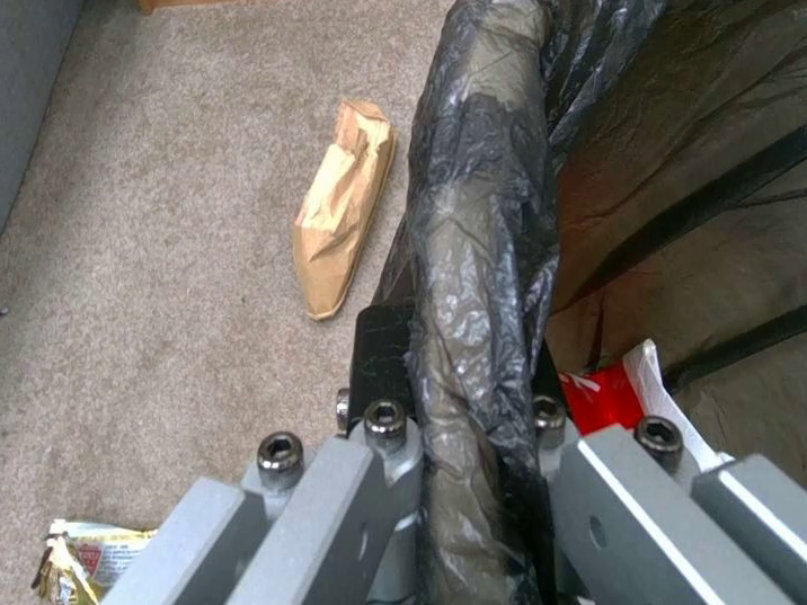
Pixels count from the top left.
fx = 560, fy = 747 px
Determine the physical width of the tan paper scrap. Answer: 0.075 m
Could you tell me how far apart the tan paper scrap and the yellow wrapper really are? Answer: 0.325 m
Estimate the camera's range to the yellow wrapper. Answer: 0.442 m
Compute the depth of the tan paper scrap in camera coordinates. Answer: 0.574 m
